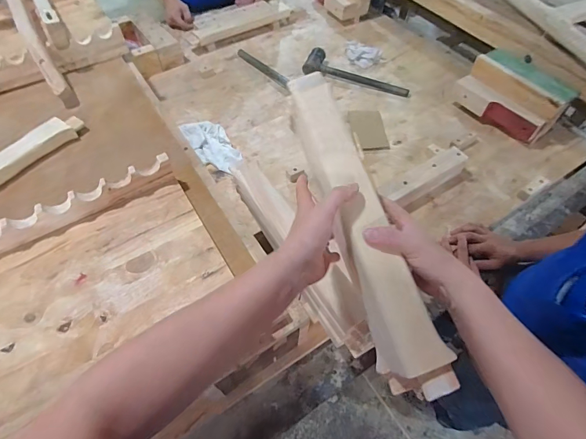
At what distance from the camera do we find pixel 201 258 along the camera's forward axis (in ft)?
1.81

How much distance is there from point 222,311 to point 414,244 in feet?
0.68

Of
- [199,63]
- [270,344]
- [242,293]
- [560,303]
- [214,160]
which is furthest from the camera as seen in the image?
[199,63]

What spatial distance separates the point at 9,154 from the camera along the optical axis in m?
0.66

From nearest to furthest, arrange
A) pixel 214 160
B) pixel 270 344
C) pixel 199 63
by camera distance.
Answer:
pixel 270 344 < pixel 214 160 < pixel 199 63

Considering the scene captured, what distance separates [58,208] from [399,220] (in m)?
0.52

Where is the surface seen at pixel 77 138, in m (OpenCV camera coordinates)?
(-0.450, -0.168, 0.719)

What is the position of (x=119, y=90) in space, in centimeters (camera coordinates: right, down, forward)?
(-41.3, -30.6, 82.3)

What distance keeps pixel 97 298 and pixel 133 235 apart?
11.3cm

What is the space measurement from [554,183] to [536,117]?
0.559ft

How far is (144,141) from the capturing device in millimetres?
742

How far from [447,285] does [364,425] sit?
1.09 meters

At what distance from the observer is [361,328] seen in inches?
19.52

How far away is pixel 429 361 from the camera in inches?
14.16

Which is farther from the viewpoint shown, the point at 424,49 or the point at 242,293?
the point at 424,49

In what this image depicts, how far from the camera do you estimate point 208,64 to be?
112.3 centimetres

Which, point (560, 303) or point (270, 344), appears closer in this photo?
point (560, 303)

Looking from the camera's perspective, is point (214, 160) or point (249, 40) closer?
point (214, 160)

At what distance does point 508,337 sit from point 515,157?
0.73 m

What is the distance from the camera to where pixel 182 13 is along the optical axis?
1221mm

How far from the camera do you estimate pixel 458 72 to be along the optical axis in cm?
107.8

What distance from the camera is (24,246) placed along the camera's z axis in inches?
21.62

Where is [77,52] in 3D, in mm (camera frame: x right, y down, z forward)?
(-519, -401, 833)
